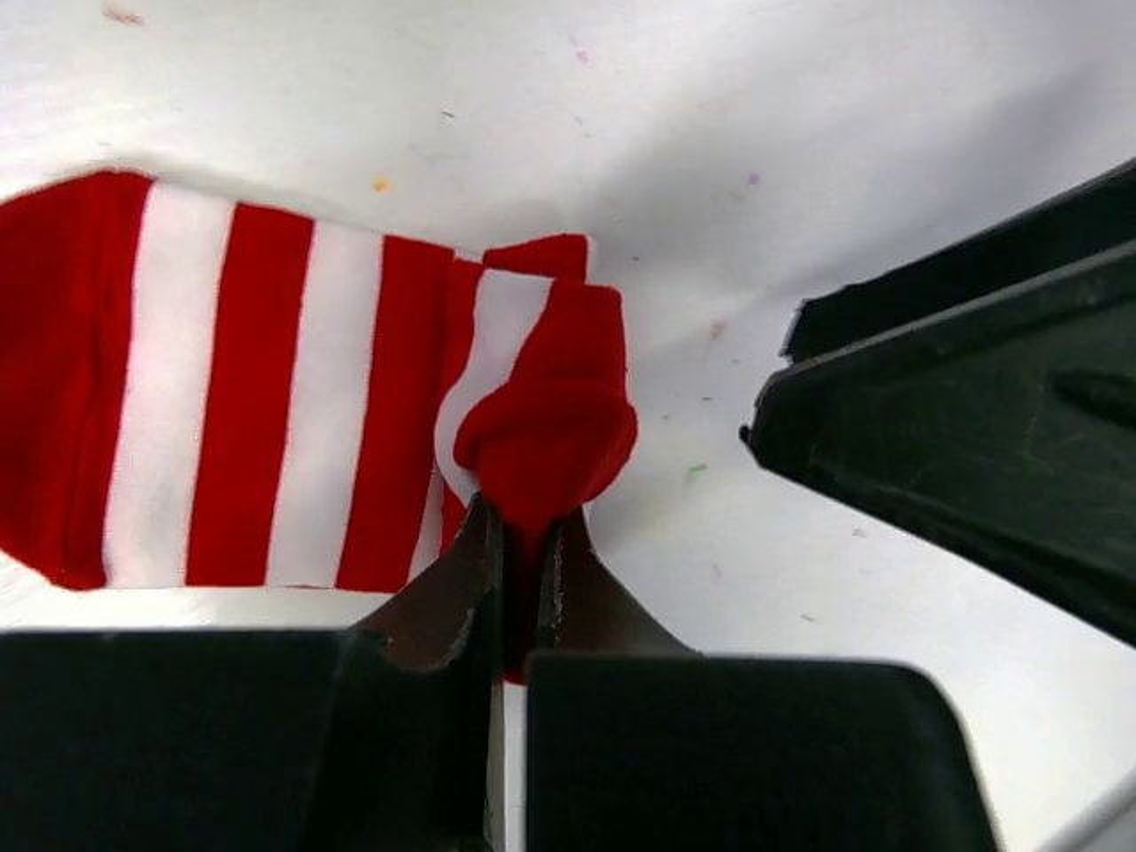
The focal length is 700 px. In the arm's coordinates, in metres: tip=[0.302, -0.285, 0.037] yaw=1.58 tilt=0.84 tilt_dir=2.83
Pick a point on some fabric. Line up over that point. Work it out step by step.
Fabric: at (254, 394)
Going straight down, the gripper lands at: (512, 495)
Offset right in the picture ≈ -0.057 m
Offset up in the picture ≈ 0.025 m
Picture right, in the arm's axes = (cos(yaw), sin(yaw)) = (cos(1.58), sin(1.58)) = (-0.009, 1.000)
Picture up, in the arm's axes = (-sin(yaw), cos(yaw)) = (-1.000, -0.009)
Move = offset right * picture right + offset up * picture up = -0.057 * (-0.009, 1.000) + 0.025 * (-1.000, -0.009) = (-0.024, -0.057) m
New position = tip + move = (0.302, -0.285) + (-0.024, -0.057) = (0.278, -0.342) m
Length of the move = sqrt((-0.024)^2 + (-0.057)^2) = 0.062 m
Lined up before the move (within 0.02 m)? 0.062 >= 0.02, so no
